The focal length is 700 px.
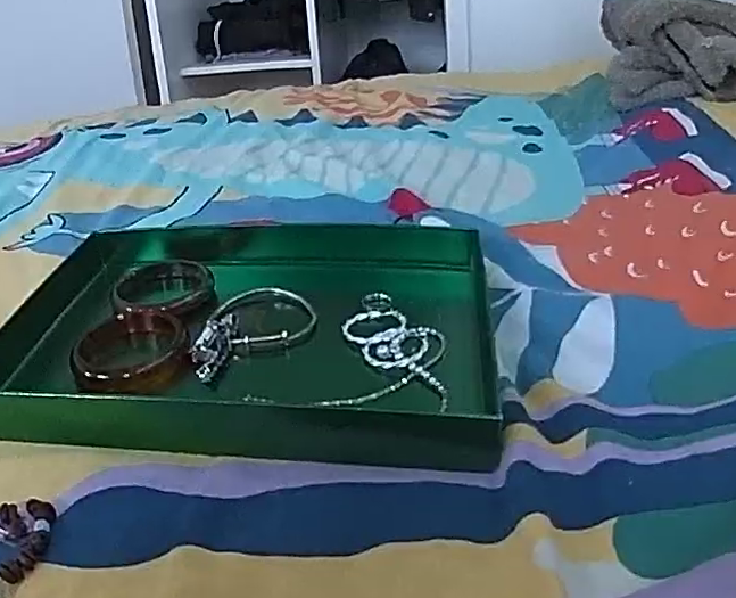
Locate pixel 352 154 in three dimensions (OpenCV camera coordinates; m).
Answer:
(-0.014, -0.160, 0.764)

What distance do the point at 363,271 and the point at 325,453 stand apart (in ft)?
0.67

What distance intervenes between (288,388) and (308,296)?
10.7 centimetres

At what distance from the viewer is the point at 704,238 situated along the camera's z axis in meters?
0.48

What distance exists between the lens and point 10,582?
25.8 cm

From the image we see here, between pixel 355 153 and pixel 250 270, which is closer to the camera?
pixel 250 270

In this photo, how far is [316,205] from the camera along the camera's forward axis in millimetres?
624

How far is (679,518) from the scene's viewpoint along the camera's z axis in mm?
280

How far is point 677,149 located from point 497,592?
1.846 feet

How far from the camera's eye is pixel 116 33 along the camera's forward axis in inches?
78.58

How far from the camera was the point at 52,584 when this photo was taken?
0.26m

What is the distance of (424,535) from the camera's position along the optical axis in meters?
0.29

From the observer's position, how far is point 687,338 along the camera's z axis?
1.286 ft

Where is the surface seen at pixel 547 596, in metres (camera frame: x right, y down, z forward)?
(0.073, 0.111, 0.249)

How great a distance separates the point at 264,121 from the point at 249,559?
2.541ft

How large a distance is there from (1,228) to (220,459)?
1.544 ft

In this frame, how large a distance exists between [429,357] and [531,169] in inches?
15.36

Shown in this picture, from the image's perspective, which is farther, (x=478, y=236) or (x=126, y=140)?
(x=126, y=140)

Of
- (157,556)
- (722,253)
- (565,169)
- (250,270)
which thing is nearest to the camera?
(157,556)

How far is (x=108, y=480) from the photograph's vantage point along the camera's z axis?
0.31m

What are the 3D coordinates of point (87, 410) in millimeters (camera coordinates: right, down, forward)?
(-144, 54, 334)

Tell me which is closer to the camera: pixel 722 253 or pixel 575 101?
pixel 722 253

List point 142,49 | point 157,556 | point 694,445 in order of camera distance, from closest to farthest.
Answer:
point 157,556
point 694,445
point 142,49
